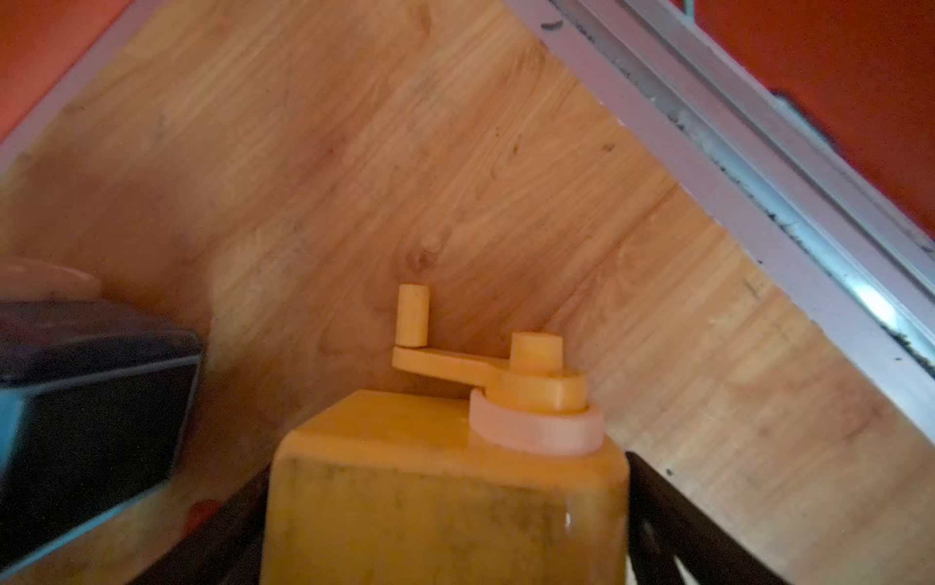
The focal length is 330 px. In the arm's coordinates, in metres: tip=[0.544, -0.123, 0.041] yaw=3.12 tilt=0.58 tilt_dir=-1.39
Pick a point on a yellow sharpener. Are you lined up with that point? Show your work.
Yellow sharpener: at (444, 506)
Spot straight below the gripper: (460, 473)
Error right in the picture ≈ 0.001 m
Error up in the picture ≈ 0.007 m (as if seen from straight overhead; perspective puts the point's pixel below the landing spot)
Picture right, in the arm's axes = (cos(yaw), sin(yaw)) = (cos(3.12), sin(3.12)) = (-1.000, 0.022)
Picture up, in the arm's axes = (-sin(yaw), cos(yaw)) = (-0.022, -1.000)
Move = error right × picture right + error up × picture up = 0.001 × (-1.000, 0.022) + 0.007 × (-0.022, -1.000) = (-0.001, -0.007) m
Goal = tip + move = (0.544, -0.123) + (-0.001, -0.007) = (0.543, -0.130) m
Distance to move = √((-0.001)² + (-0.007)²) = 0.007 m
Lined up (within 0.02 m)? 0.007 < 0.02, so yes
